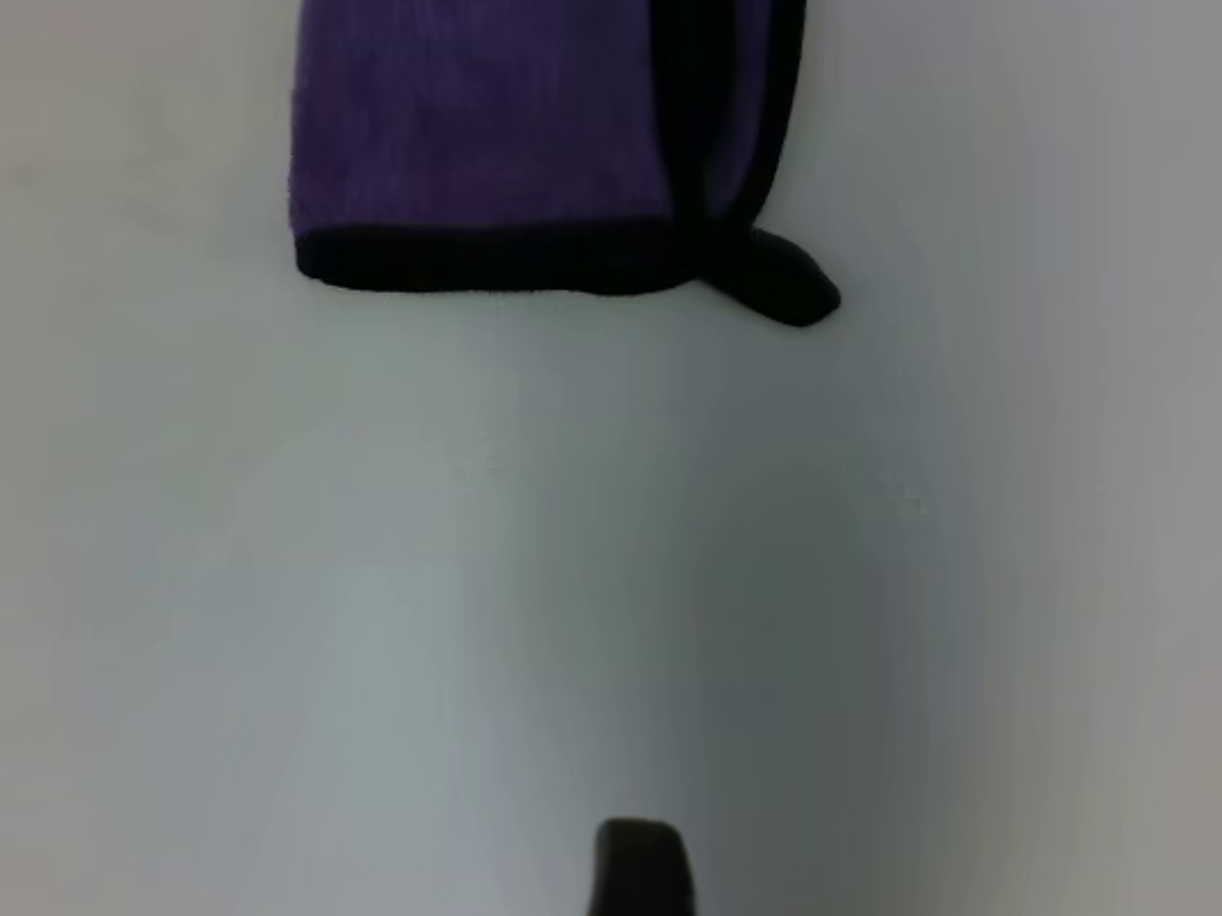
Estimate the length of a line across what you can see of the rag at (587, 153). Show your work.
Real size: about 11.6 cm
Edges: (291, 153), (780, 153)
Apparent size = 780 - 291 = 489 px
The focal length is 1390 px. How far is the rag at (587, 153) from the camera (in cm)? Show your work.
Depth = focal length * real size / apparent size = 1390 * 11.6 / 489 = 33.0 cm
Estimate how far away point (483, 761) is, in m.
0.34
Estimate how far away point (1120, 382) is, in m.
0.34
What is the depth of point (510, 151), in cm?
32.8
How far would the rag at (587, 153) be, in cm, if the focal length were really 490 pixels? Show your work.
Depth = focal length * real size / apparent size = 490 * 11.6 / 489 = 11.6 cm
